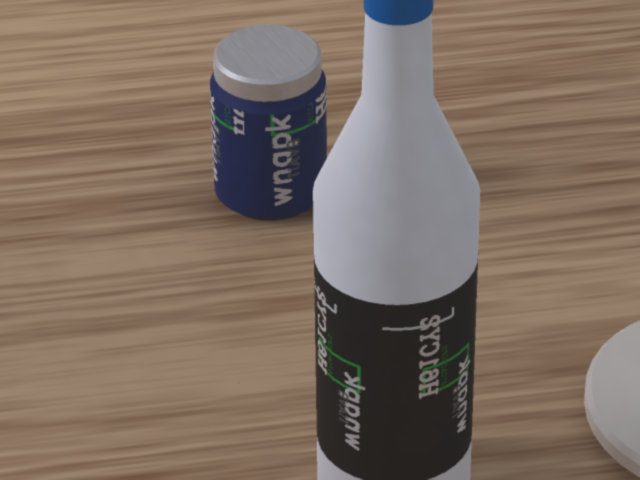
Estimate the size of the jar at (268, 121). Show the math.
Physical size ≈ 11.1 cm
Endpoints: (268, 25), (268, 220)
Size in the image = 220 − 25 = 195 px
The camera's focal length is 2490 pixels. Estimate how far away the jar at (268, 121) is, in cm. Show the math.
Depth = focal length × physical size / size in the image = 2490 × 11.1 / 195 = 141.7 cm
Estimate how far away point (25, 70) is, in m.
1.55
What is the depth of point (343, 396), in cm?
116.9
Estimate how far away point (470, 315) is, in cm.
115.6
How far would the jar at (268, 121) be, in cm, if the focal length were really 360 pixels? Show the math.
Depth = focal length × physical size / size in the image = 360 × 11.1 / 195 = 20.5 cm
